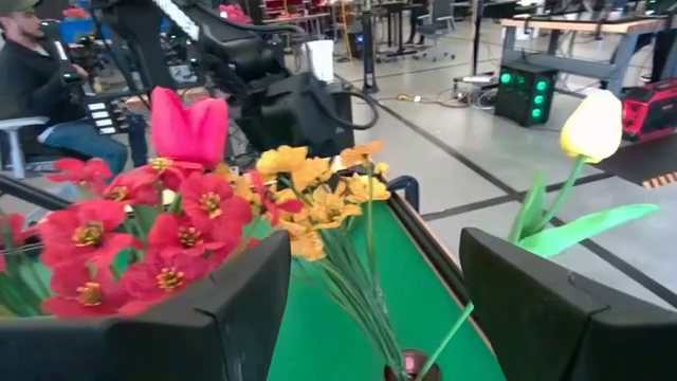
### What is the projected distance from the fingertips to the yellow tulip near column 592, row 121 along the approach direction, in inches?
approximately 4.9 in

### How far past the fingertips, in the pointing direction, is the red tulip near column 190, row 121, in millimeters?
approximately 94 mm

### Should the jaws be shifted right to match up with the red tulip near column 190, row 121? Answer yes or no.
no

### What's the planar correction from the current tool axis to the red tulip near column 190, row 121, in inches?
left by 3.6 in and up by 1.0 in

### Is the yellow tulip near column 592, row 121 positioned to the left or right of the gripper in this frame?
right

